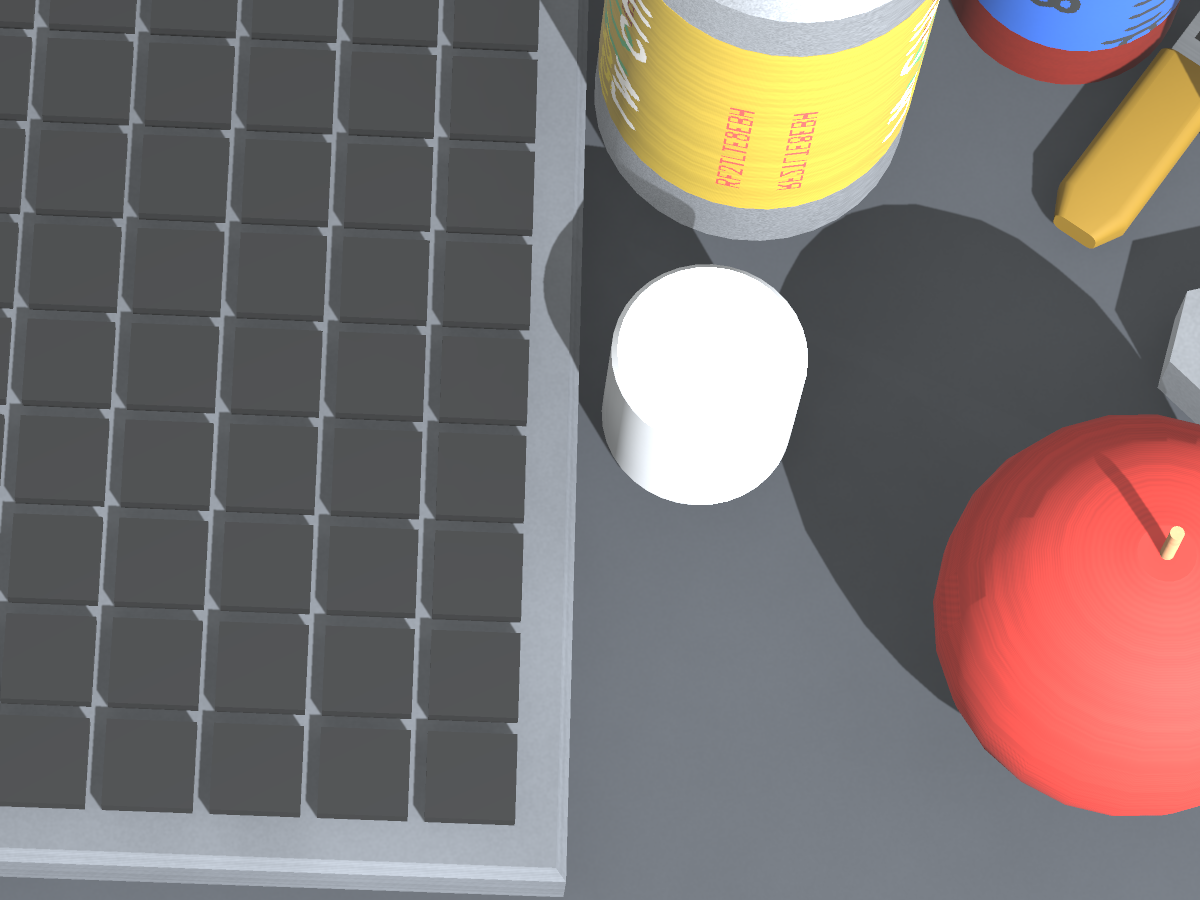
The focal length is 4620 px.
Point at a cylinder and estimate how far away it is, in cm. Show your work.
Position in the image: (703, 384)
Edges: (686, 503), (723, 266)
Size in pixels = sqrt((723 - 686)**2 + (503 - 266)**2) = 240 px
Actual size ~ 4.6 cm
Distance from the camera = focal length * actual size / size in pixels = 4620 * 4.6 / 240 = 88.5 cm
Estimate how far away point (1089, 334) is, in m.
0.875
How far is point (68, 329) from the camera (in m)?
0.845
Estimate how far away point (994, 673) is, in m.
0.799
